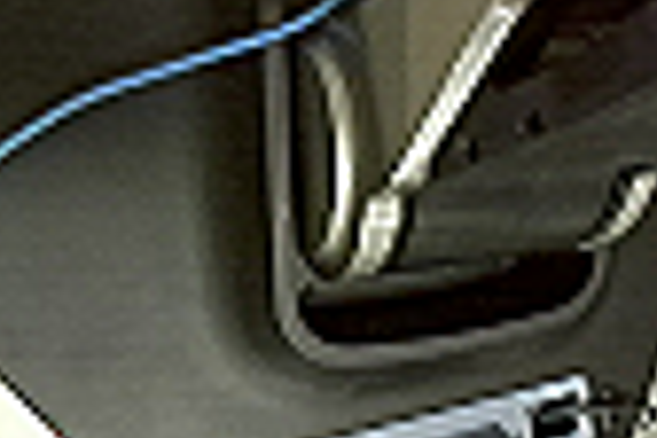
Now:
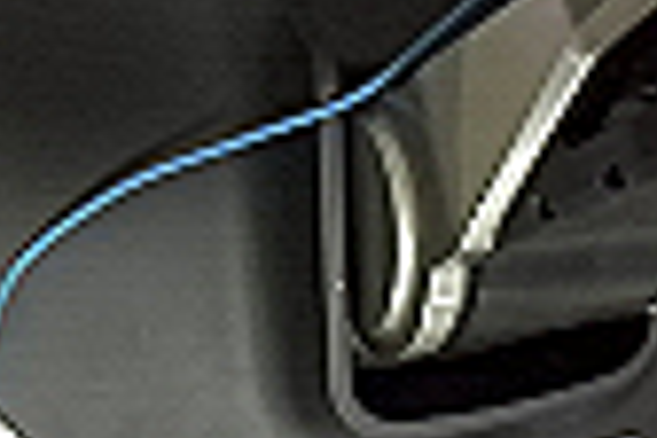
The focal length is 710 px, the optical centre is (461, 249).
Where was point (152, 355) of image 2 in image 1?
[103, 274]
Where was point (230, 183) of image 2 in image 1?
[178, 105]
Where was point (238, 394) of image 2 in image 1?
[188, 316]
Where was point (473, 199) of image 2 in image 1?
[406, 113]
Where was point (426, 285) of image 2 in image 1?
[363, 209]
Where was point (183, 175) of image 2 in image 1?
[132, 99]
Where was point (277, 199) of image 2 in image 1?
[225, 126]
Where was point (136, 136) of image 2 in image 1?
[85, 60]
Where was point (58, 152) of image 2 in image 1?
[7, 72]
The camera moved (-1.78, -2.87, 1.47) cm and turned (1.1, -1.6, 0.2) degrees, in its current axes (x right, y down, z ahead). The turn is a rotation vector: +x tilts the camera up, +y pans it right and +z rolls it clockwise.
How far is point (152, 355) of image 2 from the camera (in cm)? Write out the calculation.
Same point in image 1: (103, 274)
Lens distortion: small
Corrected for the turn = (103, 274) rotated by (-1.1, 1.6, -0.2) degrees = (127, 288)
Shift in y = 288 − 355 = -67 px
Pixels from centre = 288 − 249 = 39 px
Depth = (focal length × move down − pixels from centre × move ahead) ÷ shift = (710 × (-2.87) − 39 × 1.47) ÷ (-67) = (-2037.7 − 57.33) ÷ (-67) = -2095.03 ÷ (-67) = 31.3 cm
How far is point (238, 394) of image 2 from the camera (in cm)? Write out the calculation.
Same point in image 1: (188, 316)
Lens distortion: small
Corrected for the turn = (188, 316) rotated by (-1.1, 1.6, -0.2) degrees = (210, 330)
Shift in y = 330 − 394 = -64 px
Pixels from centre = 330 − 249 = 81 px
Depth = (focal length × move down − pixels from centre × move ahead) ÷ shift = (710 × (-2.87) − 81 × 1.47) ÷ (-64) = (-2037.7 − 119.07) ÷ (-64) = -2156.77 ÷ (-64) = 33.7 cm
